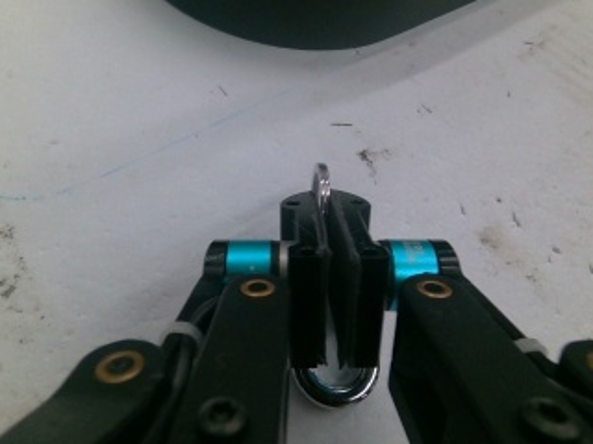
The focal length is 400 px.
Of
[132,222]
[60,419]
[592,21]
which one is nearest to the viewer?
[60,419]

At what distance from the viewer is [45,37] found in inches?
5.71

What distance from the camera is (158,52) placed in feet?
0.499

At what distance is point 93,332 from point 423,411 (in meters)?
0.080

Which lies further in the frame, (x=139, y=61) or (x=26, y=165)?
(x=139, y=61)

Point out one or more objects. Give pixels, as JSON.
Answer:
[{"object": "small metal ring", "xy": [336, 382]}]

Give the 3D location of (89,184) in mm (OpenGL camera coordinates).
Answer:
(-63, 12, -120)

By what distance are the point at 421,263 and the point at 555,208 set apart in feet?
0.330

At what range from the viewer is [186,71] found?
0.150 meters

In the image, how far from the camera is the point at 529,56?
20.0 cm

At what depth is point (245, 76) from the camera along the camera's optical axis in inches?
6.09

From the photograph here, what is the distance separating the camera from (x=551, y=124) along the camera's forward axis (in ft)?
0.581

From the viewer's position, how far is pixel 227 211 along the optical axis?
0.409 feet

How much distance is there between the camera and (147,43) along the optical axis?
0.503 ft

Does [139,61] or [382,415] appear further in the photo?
[139,61]

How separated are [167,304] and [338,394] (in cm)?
5.0

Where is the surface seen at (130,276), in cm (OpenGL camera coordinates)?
(-4.5, -1.5, -10.9)

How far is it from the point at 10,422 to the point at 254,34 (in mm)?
150
